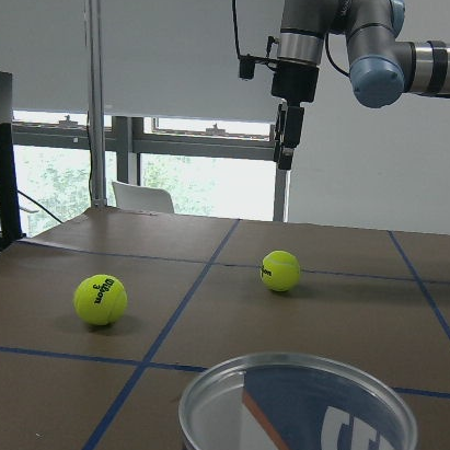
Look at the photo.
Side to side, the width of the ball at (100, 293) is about 7 cm.
